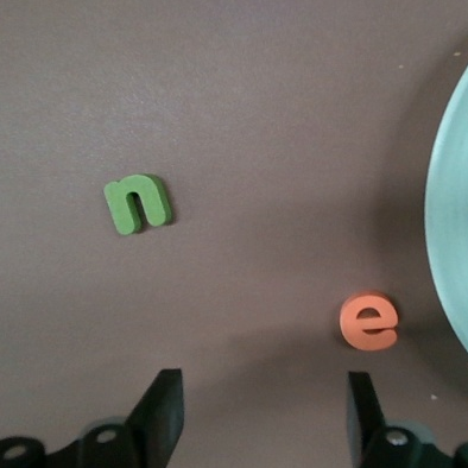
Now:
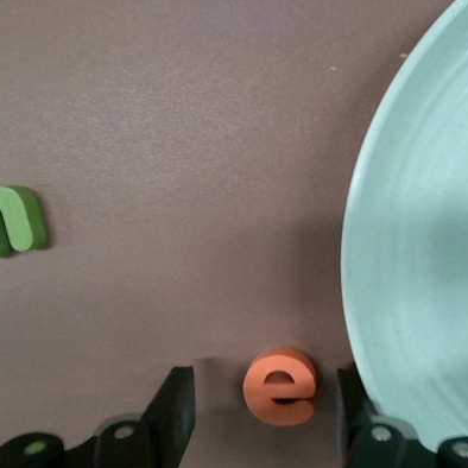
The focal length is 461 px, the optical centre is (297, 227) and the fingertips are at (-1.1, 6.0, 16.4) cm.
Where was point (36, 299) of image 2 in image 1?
[166, 265]
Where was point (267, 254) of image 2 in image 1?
[353, 217]
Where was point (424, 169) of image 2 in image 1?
out of view
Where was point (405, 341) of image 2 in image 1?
out of view
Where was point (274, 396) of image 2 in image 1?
[365, 328]
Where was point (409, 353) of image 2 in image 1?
out of view
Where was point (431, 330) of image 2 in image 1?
out of view
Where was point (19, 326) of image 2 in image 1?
[153, 287]
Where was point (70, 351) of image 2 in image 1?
[196, 304]
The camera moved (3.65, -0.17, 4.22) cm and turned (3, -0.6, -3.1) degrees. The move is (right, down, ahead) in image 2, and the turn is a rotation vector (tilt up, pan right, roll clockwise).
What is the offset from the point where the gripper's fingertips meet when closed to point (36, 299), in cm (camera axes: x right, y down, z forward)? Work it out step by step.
In image 1: (166, 265)
Lens distortion: small
With the camera's turn undone = (166, 265) rotated by (-3, 0.6, 3.1) degrees = (168, 282)
Disparity in x = 168 − 36 = 132 px
Pixels from centre = 168 − 297 = -129 px
Depth = (focal length × move right − pixels from centre × move ahead) / disparity = (461 × 3.65 − (-129) × 4.22) / 132 = (1682.65 − (-544.38)) / 132 = 2227.03 / 132 = 16.9 cm
Right of the camera = (x − centre x) × depth / focal length = (36 − 297) × 16.9 / 461 = -9.6 cm
Down from the camera = (y − centre y) × depth / focal length = (299 − 227) × 16.9 / 461 = 2.6 cm
From the fingertips = (right, down, depth) − fingertips = (-9.6, 2.6, 16.9) − (-1.1, 6.0, 16.4) = (-8.5, -3.4, 0.5) cm
Between the fingers? no
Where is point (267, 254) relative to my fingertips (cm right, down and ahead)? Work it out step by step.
In image 1: (353, 217)
Lens distortion: small
With the camera's turn undone = (353, 217) rotated by (-3, 0.6, 3.1) degrees = (358, 244)
Disparity in x = 358 − 267 = 91 px
Pixels from centre = 358 − 297 = 61 px
Depth = (focal length × move right − pixels from centre × move ahead) / disparity = (461 × 3.65 − 61 × 4.22) / 91 = (1682.65 − 257.42) / 91 = 1425.23 / 91 = 15.7 cm
Right of the camera = (x − centre x) × depth / focal length = (267 − 297) × 15.7 / 461 = -1.0 cm
Down from the camera = (y − centre y) × depth / focal length = (254 − 227) × 15.7 / 461 = 0.9 cm
From the fingertips = (right, down, depth) − fingertips = (-1.0, 0.9, 15.7) − (-1.1, 6.0, 16.4) = (0.1, -5.1, -0.7) cm
Between the fingers? no
